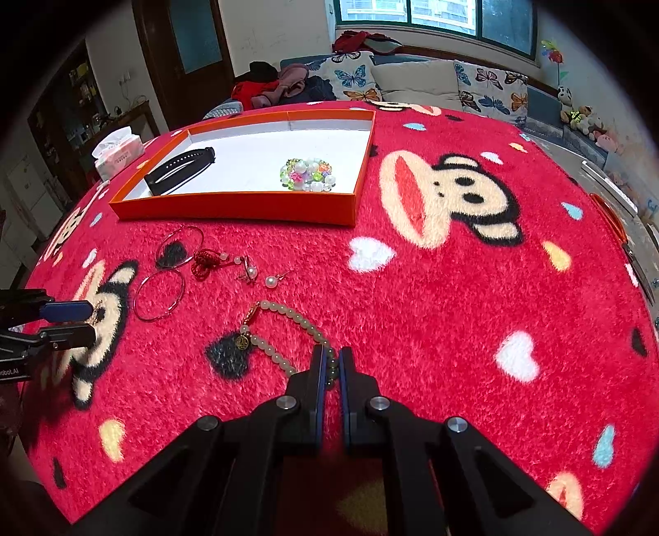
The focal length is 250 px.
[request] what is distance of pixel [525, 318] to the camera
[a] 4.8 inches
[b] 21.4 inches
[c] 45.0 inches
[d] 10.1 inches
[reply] a
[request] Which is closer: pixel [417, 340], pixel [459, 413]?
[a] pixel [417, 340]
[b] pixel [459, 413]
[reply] b
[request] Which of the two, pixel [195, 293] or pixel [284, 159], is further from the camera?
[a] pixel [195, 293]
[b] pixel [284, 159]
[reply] b
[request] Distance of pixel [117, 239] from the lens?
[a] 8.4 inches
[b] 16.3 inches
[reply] a
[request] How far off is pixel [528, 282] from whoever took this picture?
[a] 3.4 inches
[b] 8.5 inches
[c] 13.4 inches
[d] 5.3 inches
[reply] d
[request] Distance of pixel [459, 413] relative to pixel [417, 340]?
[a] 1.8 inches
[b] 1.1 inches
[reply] a
